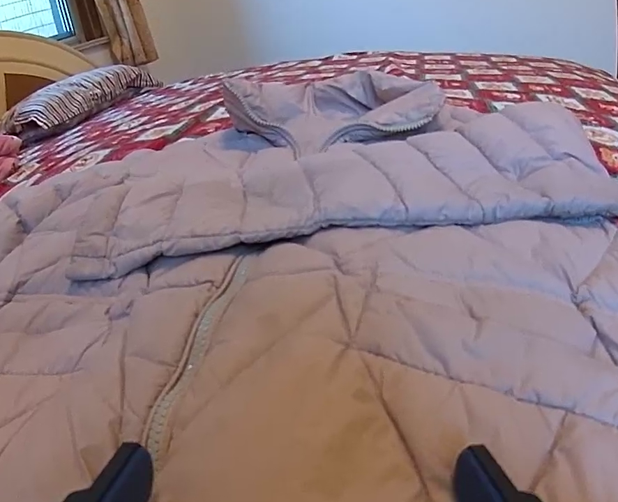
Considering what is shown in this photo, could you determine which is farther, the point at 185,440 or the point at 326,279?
the point at 326,279

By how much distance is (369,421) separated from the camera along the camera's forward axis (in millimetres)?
122

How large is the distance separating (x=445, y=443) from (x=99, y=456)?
11.6cm

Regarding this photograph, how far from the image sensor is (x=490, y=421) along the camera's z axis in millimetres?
117

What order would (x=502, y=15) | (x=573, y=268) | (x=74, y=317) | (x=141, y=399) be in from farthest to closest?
(x=502, y=15), (x=74, y=317), (x=573, y=268), (x=141, y=399)

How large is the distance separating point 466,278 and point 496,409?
2.93 inches

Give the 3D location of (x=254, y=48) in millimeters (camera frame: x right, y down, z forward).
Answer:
(-287, -1147, 2195)

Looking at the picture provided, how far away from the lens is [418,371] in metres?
0.138

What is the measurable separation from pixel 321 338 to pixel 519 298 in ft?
0.289

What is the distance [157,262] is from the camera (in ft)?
0.801

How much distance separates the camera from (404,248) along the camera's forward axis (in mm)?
207

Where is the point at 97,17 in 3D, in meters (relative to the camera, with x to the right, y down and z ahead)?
(-1.017, -1.225, 1.727)

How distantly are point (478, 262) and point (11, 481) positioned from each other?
22.6 centimetres

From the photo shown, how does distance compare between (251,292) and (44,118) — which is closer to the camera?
(251,292)

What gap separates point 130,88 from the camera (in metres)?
1.500

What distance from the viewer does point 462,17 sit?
6.129 ft

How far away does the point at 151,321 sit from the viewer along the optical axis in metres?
0.194

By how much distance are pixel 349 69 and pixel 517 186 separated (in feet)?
2.999

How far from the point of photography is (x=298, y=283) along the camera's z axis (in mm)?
190

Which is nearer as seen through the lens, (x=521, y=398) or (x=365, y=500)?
(x=365, y=500)

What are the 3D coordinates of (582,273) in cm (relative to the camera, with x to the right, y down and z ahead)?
(13.7, 0.5, 18.4)

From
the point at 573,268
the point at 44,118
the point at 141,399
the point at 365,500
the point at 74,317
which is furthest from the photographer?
the point at 44,118

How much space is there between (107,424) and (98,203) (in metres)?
0.208
